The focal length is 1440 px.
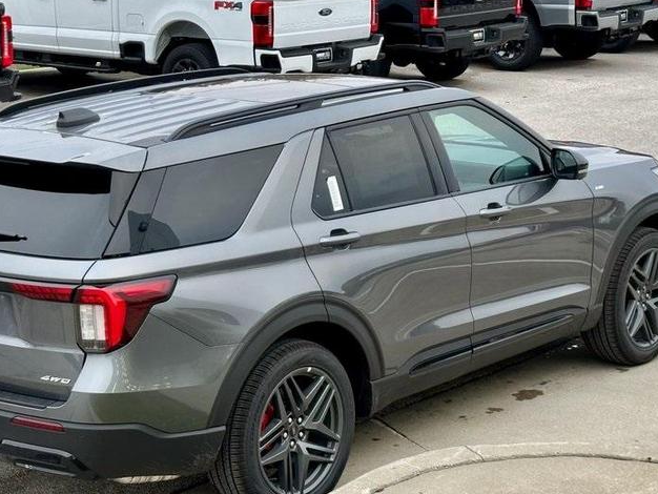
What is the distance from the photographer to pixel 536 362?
7.62 meters

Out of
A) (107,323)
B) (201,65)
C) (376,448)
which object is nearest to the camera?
(107,323)

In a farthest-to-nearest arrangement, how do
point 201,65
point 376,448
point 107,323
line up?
point 201,65 > point 376,448 > point 107,323

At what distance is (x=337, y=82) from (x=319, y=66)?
353 inches

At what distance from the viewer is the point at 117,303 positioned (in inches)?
194

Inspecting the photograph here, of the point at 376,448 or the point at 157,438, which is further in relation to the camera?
the point at 376,448

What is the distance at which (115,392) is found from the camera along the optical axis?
4957mm

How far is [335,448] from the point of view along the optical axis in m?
5.73

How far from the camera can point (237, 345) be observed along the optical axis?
5.18 m

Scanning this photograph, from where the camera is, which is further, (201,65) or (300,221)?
(201,65)

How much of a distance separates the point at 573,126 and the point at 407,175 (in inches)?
378

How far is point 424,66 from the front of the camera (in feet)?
62.8

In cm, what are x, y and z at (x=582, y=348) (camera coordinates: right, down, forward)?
(136, 55, 782)

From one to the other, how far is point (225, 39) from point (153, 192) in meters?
10.3

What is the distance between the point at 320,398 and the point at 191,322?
77 centimetres

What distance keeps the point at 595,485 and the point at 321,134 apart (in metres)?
1.75

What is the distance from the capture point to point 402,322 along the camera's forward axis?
235 inches

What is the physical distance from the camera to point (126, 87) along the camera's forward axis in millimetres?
6631

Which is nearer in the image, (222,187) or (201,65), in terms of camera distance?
(222,187)

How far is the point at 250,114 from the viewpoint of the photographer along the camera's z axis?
5.79m

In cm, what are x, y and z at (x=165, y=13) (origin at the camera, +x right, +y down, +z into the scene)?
(-181, -258, 1585)

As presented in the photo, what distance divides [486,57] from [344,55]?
18.7 ft

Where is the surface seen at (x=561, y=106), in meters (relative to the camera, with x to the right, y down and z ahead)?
(2.72, -1.64, 16.92)
